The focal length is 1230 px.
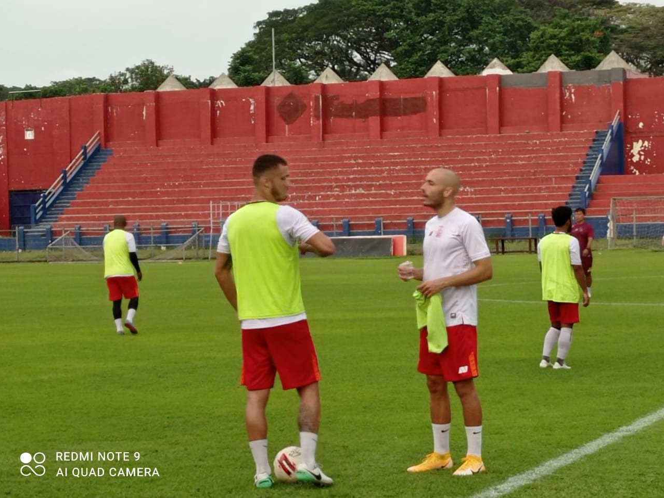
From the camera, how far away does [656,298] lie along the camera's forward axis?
2286cm

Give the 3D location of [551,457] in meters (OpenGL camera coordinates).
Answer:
(1.53, -1.46, -8.57)

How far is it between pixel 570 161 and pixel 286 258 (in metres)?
50.3

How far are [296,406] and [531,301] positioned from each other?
12634 millimetres

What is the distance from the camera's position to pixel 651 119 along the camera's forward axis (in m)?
60.7

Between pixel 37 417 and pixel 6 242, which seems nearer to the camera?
pixel 37 417

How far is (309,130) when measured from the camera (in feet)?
214

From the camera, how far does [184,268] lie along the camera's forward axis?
40906 mm

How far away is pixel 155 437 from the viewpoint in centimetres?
966

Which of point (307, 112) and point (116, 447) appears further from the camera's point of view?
point (307, 112)

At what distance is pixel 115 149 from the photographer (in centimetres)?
6694

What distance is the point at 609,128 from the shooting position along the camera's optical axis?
59344 mm

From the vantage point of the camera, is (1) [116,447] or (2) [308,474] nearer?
(2) [308,474]

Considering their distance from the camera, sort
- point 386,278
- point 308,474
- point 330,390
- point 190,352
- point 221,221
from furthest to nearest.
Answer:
point 221,221, point 386,278, point 190,352, point 330,390, point 308,474

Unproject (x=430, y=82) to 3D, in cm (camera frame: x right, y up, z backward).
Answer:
(511, 868, -6387)

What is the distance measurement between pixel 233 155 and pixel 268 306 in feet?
184

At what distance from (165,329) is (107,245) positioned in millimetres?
1758

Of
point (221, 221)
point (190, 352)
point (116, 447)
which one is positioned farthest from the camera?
point (221, 221)

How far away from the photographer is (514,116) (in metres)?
62.6

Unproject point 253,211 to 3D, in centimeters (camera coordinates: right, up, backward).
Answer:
(-51, 25, -792)

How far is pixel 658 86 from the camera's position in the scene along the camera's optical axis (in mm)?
60687

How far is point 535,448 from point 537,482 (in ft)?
3.80

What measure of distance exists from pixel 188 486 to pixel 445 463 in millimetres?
1719
